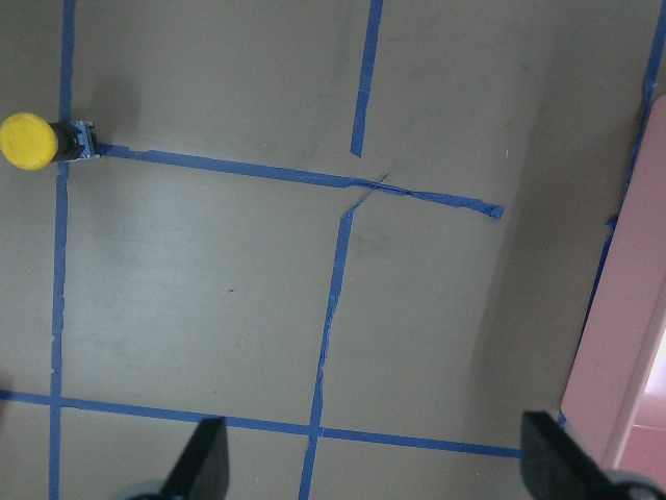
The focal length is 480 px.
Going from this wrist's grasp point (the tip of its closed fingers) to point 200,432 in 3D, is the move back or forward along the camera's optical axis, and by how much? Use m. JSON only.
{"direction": "back", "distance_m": 0.026}

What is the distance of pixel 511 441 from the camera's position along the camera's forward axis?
0.464 m

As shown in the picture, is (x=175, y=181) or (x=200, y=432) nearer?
(x=200, y=432)

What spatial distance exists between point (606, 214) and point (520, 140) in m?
0.103

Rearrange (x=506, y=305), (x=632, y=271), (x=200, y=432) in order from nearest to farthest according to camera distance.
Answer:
(x=200, y=432) → (x=632, y=271) → (x=506, y=305)

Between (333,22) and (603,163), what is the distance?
0.259 meters

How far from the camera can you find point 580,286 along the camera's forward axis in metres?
0.438

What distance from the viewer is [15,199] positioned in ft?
1.350

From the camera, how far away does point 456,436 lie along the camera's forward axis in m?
0.462

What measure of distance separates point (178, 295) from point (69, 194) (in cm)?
12.5

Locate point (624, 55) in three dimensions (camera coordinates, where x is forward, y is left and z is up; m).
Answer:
(0.401, -0.243, 0.164)

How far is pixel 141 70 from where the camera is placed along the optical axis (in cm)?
39.5

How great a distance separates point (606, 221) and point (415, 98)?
0.661 feet

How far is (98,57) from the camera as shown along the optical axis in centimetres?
39.2

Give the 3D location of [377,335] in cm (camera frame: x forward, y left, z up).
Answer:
(44.1, -3.9, -7.7)

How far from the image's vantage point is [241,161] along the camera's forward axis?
410mm

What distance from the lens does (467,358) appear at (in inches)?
17.62

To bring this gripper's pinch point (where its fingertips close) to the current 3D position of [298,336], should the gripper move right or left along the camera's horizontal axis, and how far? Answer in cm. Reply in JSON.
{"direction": "left", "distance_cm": 4.5}

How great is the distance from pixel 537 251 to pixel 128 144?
366 millimetres

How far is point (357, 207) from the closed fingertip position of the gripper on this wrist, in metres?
0.277

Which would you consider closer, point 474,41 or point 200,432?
point 200,432

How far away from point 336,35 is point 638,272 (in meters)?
0.307

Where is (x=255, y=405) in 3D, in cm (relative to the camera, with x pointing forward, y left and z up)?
(45.1, 7.4, -14.4)

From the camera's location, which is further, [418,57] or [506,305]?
[506,305]

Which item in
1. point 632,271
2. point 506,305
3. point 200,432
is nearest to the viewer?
point 200,432

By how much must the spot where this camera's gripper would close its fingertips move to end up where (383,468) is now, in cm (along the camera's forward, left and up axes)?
(30.5, -3.5, -15.1)

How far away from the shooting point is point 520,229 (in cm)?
42.6
